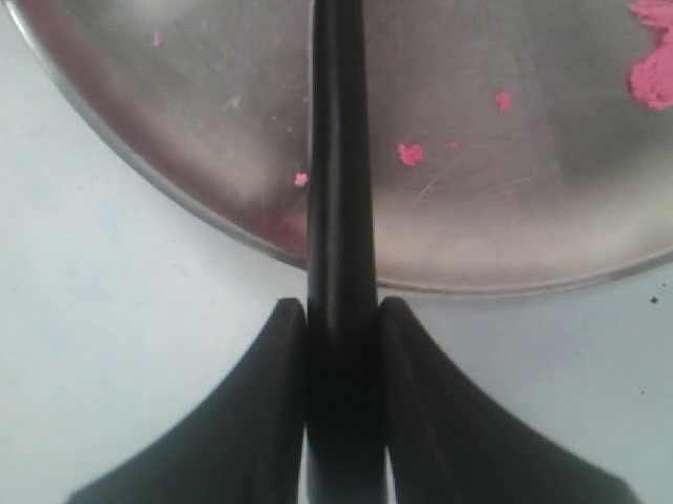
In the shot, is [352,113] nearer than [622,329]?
Yes

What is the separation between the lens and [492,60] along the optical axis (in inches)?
6.01

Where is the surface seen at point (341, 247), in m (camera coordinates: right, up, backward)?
(0.001, 0.001, -0.122)

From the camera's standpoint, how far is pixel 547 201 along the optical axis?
157mm

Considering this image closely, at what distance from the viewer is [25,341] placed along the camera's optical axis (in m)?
0.172

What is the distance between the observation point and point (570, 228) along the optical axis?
15.8 cm

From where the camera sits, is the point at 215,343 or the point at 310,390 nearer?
the point at 310,390

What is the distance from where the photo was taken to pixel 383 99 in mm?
154

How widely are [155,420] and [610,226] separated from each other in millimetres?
156

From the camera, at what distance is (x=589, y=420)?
174mm

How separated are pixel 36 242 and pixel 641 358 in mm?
197

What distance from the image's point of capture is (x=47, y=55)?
148 millimetres

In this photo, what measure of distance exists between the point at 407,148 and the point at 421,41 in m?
0.032

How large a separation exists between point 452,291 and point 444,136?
4.7cm

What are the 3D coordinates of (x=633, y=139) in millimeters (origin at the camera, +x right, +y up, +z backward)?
(89, 34, -155)

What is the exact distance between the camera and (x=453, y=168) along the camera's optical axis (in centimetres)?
15.7

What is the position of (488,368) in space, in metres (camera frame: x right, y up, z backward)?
(0.049, -0.038, -0.172)

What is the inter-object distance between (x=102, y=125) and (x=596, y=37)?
148 mm

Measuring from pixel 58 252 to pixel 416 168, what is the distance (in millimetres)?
117

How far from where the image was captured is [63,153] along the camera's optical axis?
0.163 m

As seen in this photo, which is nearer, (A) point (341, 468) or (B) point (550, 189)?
(A) point (341, 468)
